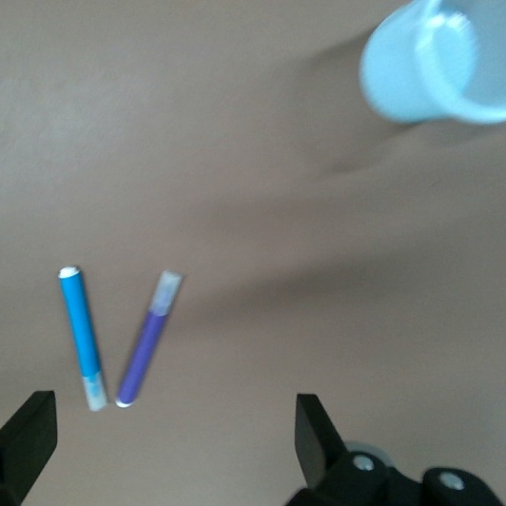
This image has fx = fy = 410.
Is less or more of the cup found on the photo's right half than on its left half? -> more
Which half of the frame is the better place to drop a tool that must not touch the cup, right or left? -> left
